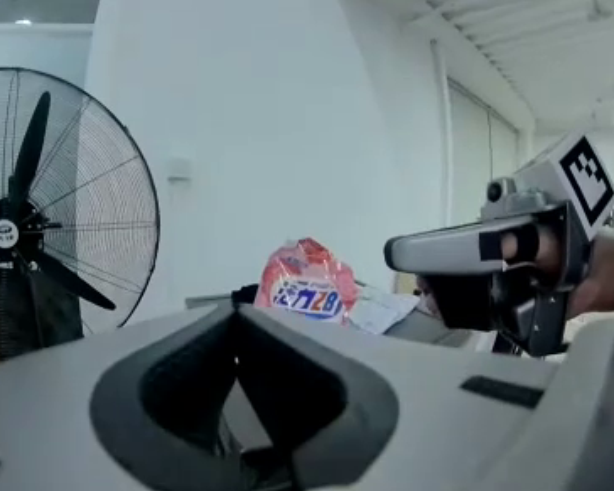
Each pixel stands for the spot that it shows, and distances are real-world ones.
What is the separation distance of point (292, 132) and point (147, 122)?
635mm

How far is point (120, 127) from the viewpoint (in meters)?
0.481

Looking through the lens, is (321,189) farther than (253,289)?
Yes

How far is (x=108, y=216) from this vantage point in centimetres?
53.4

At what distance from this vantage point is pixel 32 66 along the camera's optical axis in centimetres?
52.7

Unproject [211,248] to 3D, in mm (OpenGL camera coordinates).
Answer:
(-374, -23, -974)

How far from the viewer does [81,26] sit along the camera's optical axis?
0.605 m

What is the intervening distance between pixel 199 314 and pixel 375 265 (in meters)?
1.577

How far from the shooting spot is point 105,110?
1.439 ft

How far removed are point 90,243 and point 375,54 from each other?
1760mm

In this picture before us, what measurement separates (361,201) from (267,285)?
3.538 feet

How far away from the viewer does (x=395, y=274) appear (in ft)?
5.779

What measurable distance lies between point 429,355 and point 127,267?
741 millimetres

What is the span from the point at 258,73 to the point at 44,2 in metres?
1.303

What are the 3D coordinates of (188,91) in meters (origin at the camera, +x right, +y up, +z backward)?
(-0.426, 0.574, -0.758)

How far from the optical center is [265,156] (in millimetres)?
1022

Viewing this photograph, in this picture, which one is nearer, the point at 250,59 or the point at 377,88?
the point at 250,59

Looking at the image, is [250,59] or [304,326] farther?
[250,59]

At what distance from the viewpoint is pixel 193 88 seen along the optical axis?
0.766 m

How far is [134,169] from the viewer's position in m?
0.545

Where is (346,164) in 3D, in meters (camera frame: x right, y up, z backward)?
(0.219, 0.412, -1.311)
